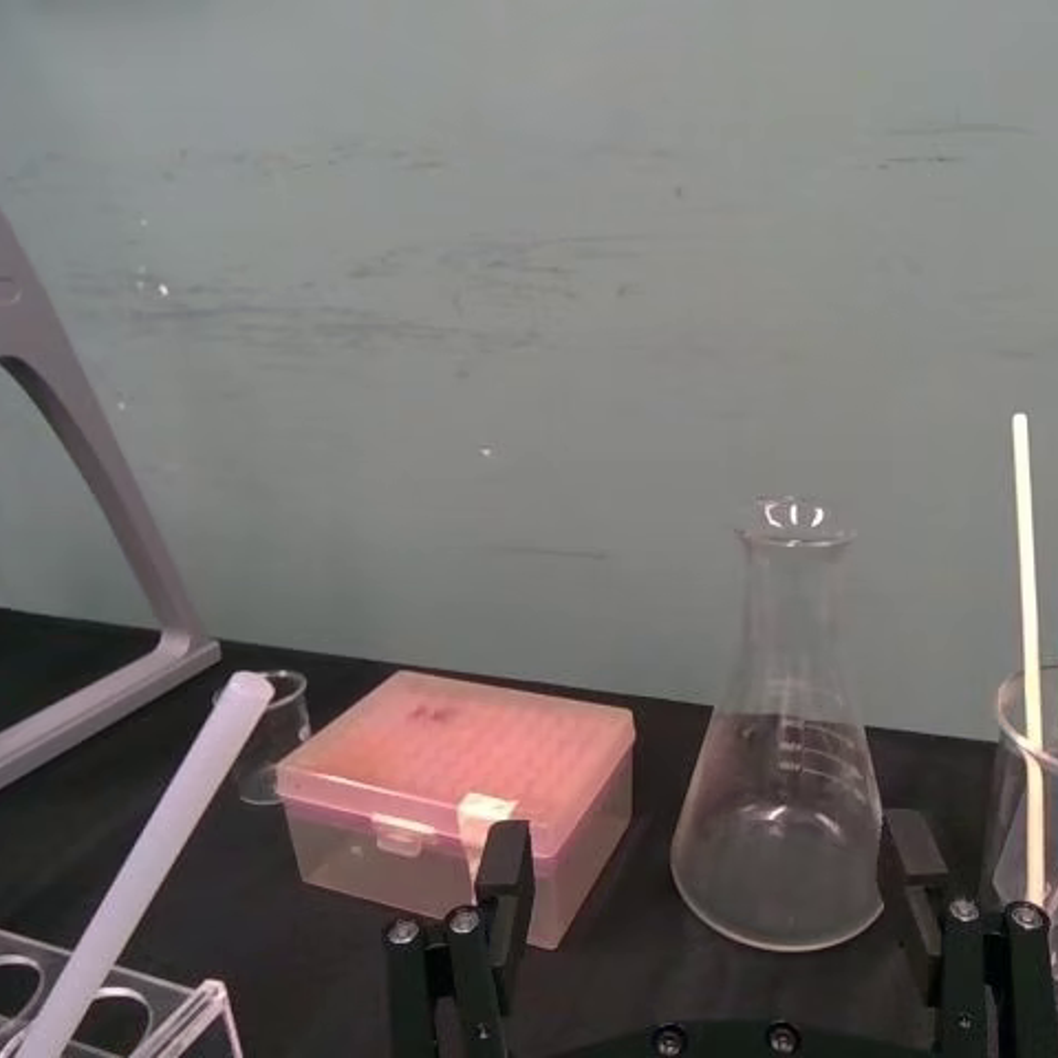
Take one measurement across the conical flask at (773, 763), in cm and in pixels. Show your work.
True size ≈ 15.8 cm
Endpoints: (768, 501), (778, 950)
Apparent size = √((778 - 768)² + (950 - 501)²) = 449 px
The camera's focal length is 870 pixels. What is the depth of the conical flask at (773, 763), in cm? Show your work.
Distance = focal length × true size / apparent size = 870 × 15.8 / 449 = 30.6 cm
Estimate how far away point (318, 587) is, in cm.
86.1
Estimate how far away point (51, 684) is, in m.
0.501
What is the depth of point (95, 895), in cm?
34.1
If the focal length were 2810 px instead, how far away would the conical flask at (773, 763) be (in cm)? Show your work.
Distance = focal length × true size / apparent size = 2810 × 15.8 / 449 = 98.9 cm
